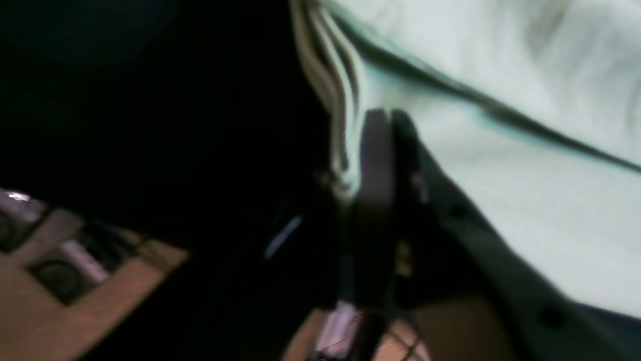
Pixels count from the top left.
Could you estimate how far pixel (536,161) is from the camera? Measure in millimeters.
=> Looks like 139 mm.
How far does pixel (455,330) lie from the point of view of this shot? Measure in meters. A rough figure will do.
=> Somewhere near 0.08 m.
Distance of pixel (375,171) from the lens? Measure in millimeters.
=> 99 mm, roughly.
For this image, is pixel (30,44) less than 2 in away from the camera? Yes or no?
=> No
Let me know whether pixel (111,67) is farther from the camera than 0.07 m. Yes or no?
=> Yes
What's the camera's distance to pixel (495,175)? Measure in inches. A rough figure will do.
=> It's 5 in away.
